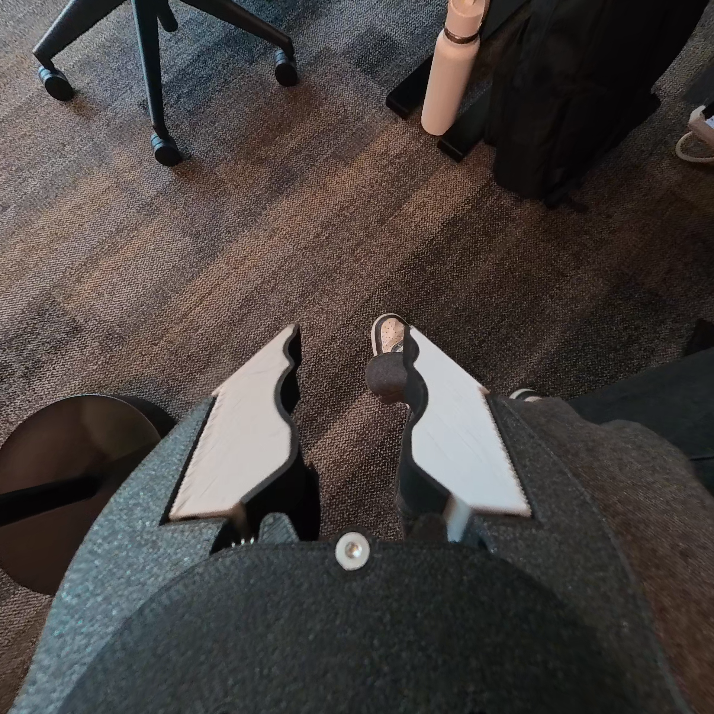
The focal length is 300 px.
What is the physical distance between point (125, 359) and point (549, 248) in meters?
1.059

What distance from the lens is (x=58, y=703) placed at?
4.0 centimetres

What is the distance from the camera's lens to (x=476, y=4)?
0.555 meters

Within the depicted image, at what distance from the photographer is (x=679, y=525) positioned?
0.104 meters

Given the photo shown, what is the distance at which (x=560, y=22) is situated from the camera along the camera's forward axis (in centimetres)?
50.4

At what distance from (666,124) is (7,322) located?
69.10 inches

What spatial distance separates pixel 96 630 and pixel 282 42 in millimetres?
1093

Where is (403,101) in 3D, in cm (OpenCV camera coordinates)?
(12.2, -67.2, 78.8)

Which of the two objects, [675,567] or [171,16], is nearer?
[675,567]

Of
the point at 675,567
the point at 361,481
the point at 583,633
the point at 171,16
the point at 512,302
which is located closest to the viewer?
the point at 583,633

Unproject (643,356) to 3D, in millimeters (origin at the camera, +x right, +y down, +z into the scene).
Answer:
(659, 0, 690)

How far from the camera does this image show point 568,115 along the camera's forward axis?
1.914ft

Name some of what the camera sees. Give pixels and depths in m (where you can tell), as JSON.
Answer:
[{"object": "pale water bottle", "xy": [452, 66]}, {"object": "brown-grey carpet", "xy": [270, 239], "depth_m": 0.758}, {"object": "black backpack", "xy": [572, 96], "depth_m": 0.559}]

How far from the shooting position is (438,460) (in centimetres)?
7.2

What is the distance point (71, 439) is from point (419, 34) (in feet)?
4.430

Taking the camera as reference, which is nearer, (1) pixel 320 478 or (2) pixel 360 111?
(1) pixel 320 478

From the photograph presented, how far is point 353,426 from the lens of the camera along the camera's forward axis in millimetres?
674

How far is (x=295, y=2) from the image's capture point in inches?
34.79
